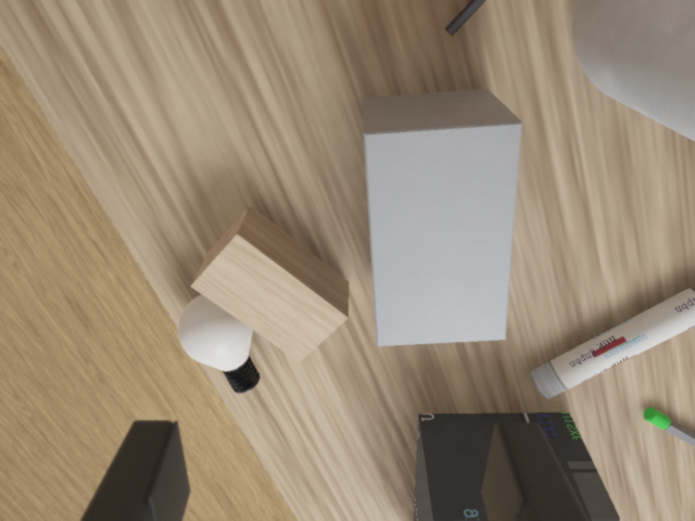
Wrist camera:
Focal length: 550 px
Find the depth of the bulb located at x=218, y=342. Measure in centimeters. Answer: 26.9 cm or so.
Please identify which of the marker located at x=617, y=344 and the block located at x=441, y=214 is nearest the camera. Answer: The block, it seems.
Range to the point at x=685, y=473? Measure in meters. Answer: About 0.359 m.
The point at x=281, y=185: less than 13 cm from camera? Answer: no
